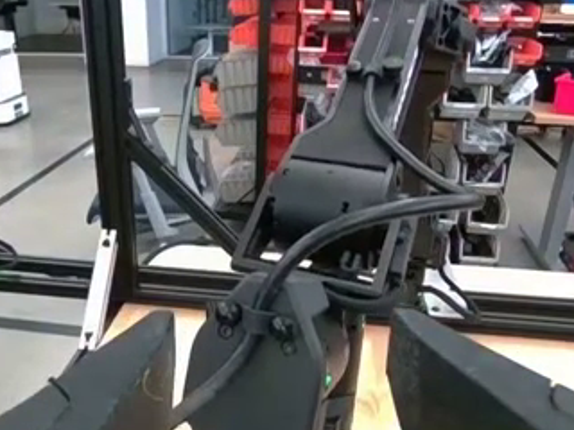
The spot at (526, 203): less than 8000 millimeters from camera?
yep

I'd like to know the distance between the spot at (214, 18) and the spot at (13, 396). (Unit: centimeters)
440.4 centimeters

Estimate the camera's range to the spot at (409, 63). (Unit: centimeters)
36.1 centimeters

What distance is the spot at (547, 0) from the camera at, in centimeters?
216.0 centimeters

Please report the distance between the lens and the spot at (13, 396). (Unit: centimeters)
169.9 centimeters

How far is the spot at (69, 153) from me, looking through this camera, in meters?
3.899 meters

